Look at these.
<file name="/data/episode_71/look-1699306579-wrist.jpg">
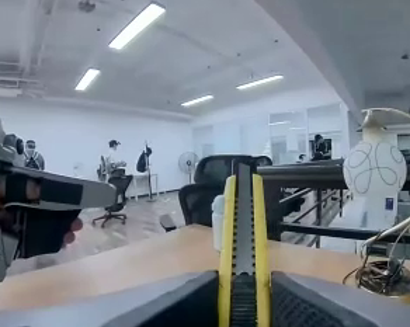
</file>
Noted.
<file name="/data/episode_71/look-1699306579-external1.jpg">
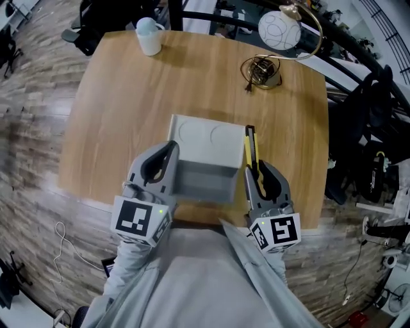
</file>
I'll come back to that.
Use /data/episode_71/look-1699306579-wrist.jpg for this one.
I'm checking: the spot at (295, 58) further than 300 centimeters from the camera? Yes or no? Yes.
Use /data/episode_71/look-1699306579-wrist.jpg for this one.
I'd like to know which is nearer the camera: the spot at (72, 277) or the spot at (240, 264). spot at (240, 264)
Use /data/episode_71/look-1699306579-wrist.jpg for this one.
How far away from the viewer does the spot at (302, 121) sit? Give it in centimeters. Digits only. 446.8
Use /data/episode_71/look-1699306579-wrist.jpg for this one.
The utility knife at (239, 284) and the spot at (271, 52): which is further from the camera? spot at (271, 52)
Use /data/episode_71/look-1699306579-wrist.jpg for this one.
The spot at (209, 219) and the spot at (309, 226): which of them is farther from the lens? spot at (209, 219)
